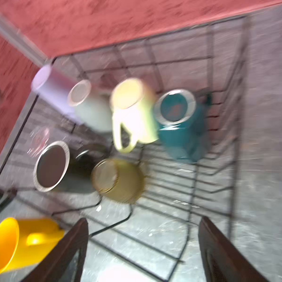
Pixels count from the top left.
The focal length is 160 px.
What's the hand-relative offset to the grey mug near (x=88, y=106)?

Relative to the jaws and in their own frame, the grey mug near (x=88, y=106) is 102 millimeters left, 3 millimeters up and 231 millimeters forward.

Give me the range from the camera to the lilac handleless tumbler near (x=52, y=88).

Seen from the camera, the lilac handleless tumbler near (x=52, y=88) lies at a depth of 332 millimeters.

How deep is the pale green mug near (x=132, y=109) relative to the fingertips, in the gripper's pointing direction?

The fingertips would come level with the pale green mug near (x=132, y=109) after a forward move of 170 millimeters.

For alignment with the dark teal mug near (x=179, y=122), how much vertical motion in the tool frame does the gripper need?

Measured in the wrist cam image, the dark teal mug near (x=179, y=122)'s vertical distance from the end effector's aim line is 19 millimeters up.

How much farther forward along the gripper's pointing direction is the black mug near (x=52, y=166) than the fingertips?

The forward offset of the black mug near (x=52, y=166) from the gripper's fingertips along the approach axis is 159 millimeters.

